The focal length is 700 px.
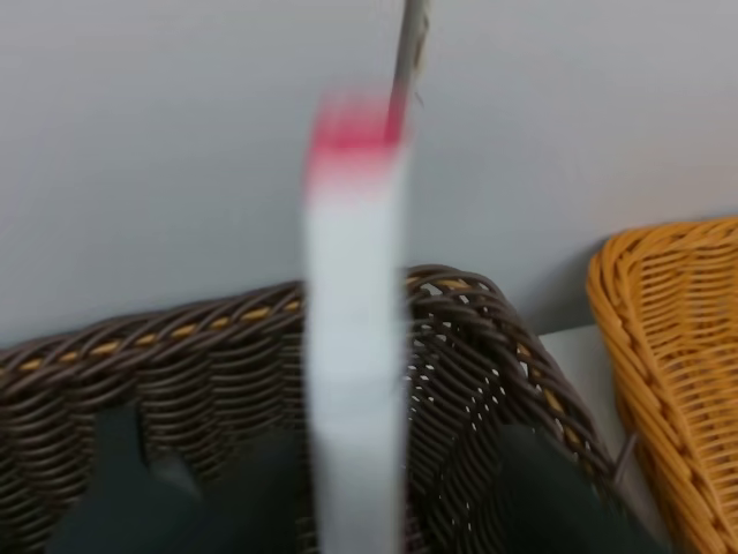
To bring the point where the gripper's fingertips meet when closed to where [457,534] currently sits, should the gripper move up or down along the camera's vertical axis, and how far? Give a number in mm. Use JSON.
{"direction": "down", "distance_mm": 81}

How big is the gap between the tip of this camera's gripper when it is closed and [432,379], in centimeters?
18.6

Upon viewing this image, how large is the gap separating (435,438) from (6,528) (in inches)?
7.07

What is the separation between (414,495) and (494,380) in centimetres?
8.3

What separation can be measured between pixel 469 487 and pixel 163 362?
140 mm

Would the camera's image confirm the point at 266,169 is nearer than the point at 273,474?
No

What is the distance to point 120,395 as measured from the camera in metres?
0.257

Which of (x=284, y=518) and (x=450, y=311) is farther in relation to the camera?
(x=450, y=311)

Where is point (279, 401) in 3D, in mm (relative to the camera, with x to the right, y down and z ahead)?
(-40, 50, 295)

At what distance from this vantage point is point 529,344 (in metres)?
0.276

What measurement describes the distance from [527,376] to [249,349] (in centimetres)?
10.8

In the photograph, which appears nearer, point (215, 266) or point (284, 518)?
point (284, 518)

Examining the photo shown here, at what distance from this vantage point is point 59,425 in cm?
25.6

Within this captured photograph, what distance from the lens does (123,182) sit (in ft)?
0.817

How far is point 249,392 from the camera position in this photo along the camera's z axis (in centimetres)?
28.3

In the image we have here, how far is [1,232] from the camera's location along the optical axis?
243mm

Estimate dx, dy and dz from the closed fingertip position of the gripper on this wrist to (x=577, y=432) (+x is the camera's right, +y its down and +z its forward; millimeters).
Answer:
(70, 25, 132)

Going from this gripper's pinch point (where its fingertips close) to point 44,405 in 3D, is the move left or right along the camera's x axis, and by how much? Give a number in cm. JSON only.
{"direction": "left", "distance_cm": 11.9}

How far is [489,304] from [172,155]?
0.138m

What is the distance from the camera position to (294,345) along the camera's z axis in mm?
279

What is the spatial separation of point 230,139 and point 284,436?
164mm

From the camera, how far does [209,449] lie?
296 millimetres

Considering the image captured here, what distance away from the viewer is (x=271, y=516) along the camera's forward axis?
0.090 m

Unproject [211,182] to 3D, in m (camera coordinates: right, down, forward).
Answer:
(-0.060, -0.036, 0.259)

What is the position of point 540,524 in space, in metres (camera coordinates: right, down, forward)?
(0.020, 0.030, 0.087)
